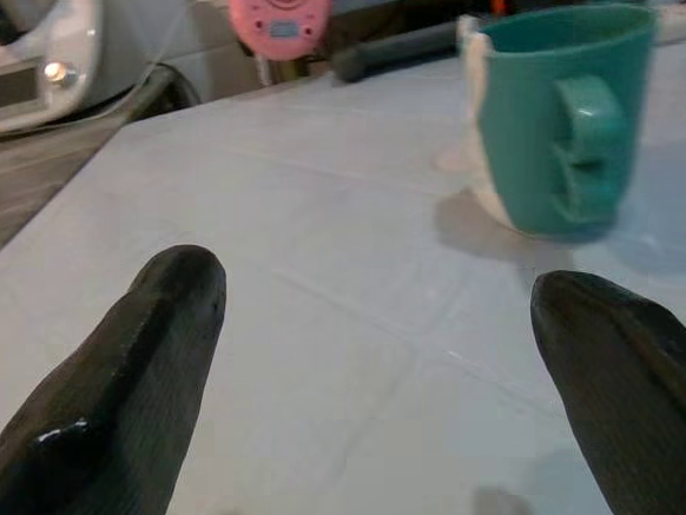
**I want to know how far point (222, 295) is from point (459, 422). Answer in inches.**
Around 4.0 in

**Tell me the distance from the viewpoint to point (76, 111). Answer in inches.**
Around 27.6 in

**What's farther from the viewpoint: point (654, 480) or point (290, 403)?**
Point (290, 403)

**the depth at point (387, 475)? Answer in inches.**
Around 6.0 in

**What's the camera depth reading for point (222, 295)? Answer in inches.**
Around 4.0 in

